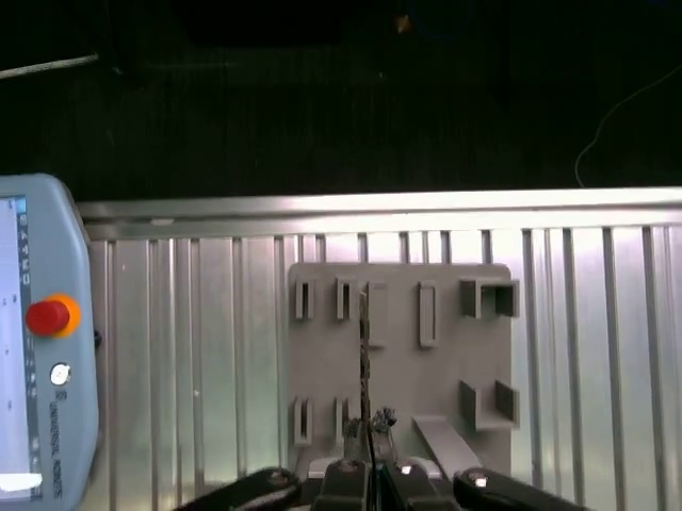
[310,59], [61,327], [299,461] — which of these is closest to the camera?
[61,327]

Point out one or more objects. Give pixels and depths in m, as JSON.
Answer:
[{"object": "grey moulded holder tray", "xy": [400, 373], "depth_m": 0.390}, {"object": "red stop button", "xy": [47, 315], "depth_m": 0.336}]

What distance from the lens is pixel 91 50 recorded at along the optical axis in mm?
1182

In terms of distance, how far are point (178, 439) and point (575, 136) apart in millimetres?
1283

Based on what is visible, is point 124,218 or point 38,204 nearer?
point 38,204

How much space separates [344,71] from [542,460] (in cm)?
109.5

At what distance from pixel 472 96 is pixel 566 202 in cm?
91.2

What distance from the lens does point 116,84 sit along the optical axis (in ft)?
3.860

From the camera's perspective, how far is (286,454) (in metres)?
0.393

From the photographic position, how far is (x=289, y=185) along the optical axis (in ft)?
3.850

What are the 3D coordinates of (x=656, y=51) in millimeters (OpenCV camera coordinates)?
(935, -619, 1232)

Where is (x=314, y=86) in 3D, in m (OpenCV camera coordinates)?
(-0.070, -0.494, 1.190)

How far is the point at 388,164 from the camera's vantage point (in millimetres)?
1185

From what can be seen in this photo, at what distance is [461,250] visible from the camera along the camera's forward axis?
0.403 metres

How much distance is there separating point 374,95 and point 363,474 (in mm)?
1207

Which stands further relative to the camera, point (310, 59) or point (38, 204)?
point (310, 59)

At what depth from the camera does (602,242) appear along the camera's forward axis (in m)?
0.407

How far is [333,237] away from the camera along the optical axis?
0.401 metres
